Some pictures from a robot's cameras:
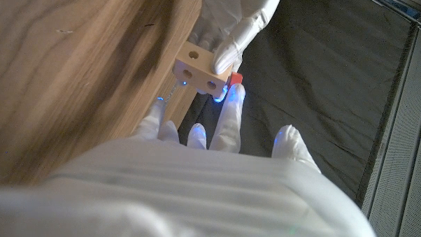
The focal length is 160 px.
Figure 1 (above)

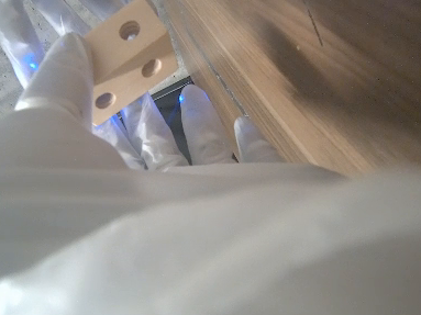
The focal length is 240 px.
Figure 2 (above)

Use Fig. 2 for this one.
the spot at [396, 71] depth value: 12.2 centimeters
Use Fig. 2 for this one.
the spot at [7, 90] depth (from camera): 63.0 centimeters
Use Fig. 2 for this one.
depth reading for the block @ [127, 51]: 11.5 centimeters
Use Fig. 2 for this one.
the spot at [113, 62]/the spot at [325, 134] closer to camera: The spot at [113, 62]
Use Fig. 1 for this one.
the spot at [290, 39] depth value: 75.3 centimeters
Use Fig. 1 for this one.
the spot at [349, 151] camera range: 68.4 centimeters
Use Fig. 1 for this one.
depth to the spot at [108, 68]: 19.2 centimeters
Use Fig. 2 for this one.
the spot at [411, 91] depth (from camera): 12.1 centimeters
